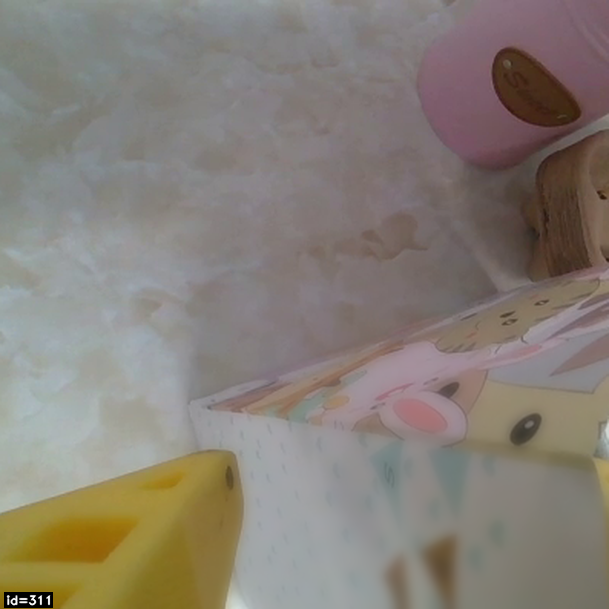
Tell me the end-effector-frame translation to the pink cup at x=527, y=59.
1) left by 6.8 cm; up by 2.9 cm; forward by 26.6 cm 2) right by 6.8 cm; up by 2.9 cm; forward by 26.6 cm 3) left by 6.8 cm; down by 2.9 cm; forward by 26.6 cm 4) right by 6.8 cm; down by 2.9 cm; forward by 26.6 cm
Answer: 2
